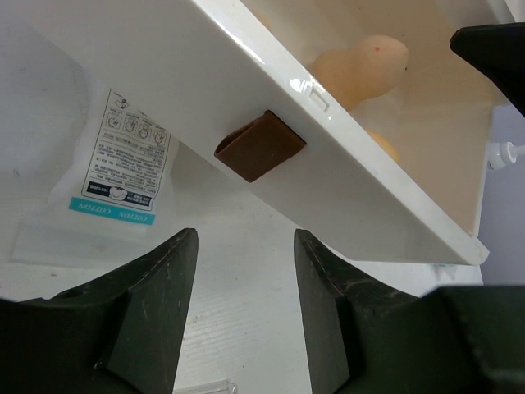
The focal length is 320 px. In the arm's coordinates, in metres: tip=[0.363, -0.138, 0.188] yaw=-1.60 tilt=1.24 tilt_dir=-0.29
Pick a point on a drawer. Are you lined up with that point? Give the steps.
Drawer: pixel (203, 67)
Spot straight below the gripper: (137, 260)
Offset right in the picture ≈ -0.043 m, after correcting for the viewing angle (in raw pixels, the point is right of the landing spot)
Offset up in the picture ≈ 0.048 m
Picture right, in the arm's axes = (cos(yaw), sin(yaw)) = (cos(-1.60), sin(-1.60)) = (-0.029, -1.000)
Picture up, in the arm's axes = (-sin(yaw), cos(yaw)) = (1.000, -0.029)
Move = offset right * picture right + offset up * picture up = -0.043 * (-0.029, -1.000) + 0.048 * (1.000, -0.029) = (0.049, 0.042) m
Target = tip + move = (0.363, -0.138) + (0.049, 0.042) = (0.412, -0.096) m
Length of the move = sqrt(0.049^2 + 0.042^2) = 0.065 m
Lined up (within 0.02 m)? 0.065 >= 0.02, so no
